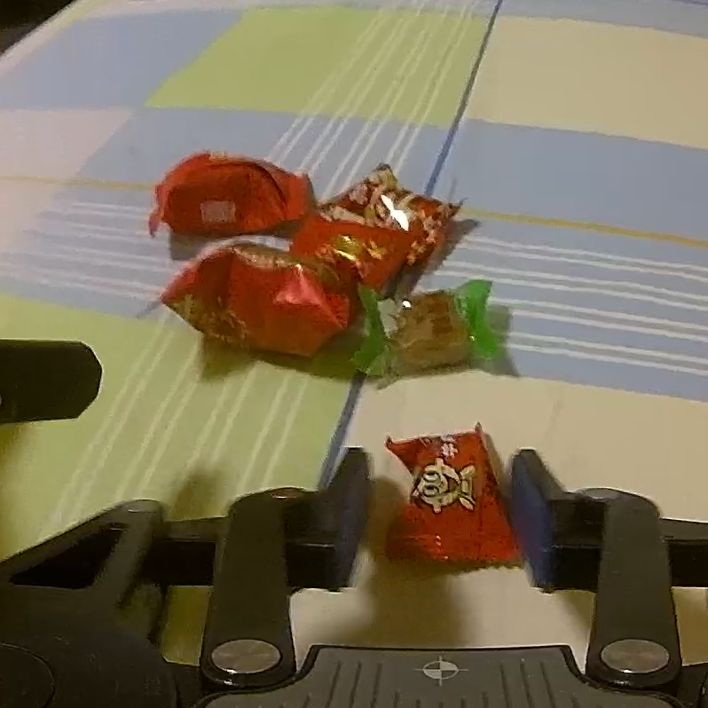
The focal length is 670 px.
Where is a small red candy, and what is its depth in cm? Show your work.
Location: (452, 519)
Opposite edges: (452, 435), (452, 563)
Size in the image = 563 - 435 = 128 px
Physical size: about 3.2 cm
Distance = focal length * physical size / size in the image = 670 * 3.2 / 128 = 16.8 cm
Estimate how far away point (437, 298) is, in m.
0.20
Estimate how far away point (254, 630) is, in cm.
6.1
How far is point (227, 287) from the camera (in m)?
0.20
